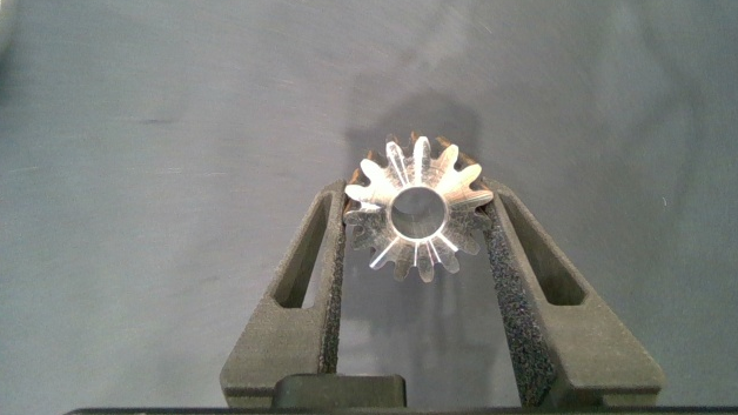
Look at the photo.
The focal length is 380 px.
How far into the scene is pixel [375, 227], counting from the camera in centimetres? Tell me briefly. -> I'd estimate 10.7cm.
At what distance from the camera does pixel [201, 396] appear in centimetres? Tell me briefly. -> That's 20.7cm.
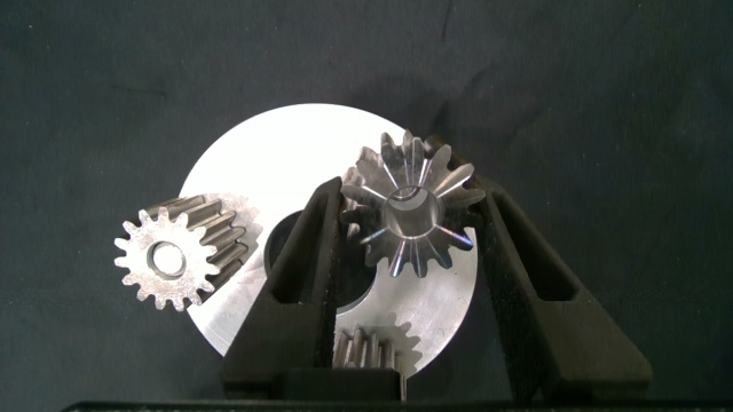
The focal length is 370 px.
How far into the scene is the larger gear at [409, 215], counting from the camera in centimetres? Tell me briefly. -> I'd estimate 10.4cm.
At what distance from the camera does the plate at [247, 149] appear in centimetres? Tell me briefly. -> That's 15.4cm.
